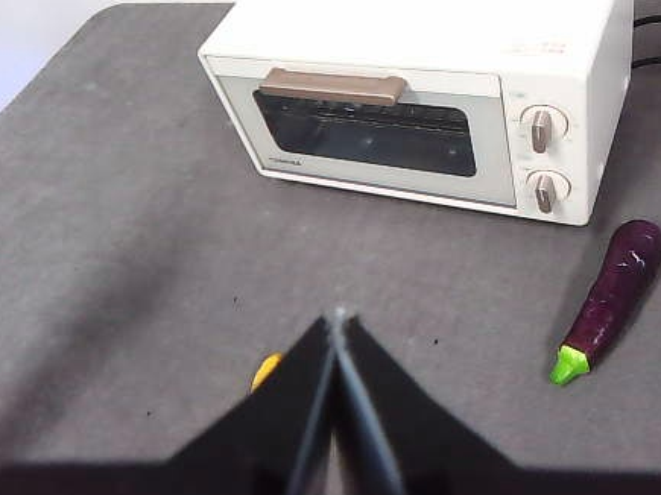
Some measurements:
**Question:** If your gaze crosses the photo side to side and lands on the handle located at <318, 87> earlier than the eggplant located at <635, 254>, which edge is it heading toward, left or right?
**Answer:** right

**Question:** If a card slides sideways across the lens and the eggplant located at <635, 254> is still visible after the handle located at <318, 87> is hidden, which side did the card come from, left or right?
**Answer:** left

